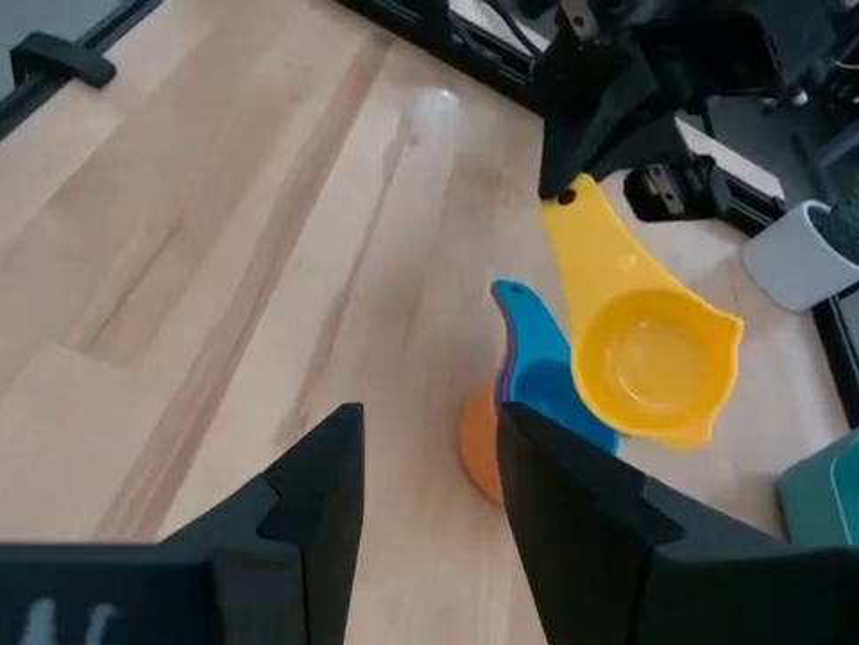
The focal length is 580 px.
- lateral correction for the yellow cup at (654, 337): right
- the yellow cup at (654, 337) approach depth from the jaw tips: 0.135 m
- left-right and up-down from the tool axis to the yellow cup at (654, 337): 0.110 m right; 0.036 m down
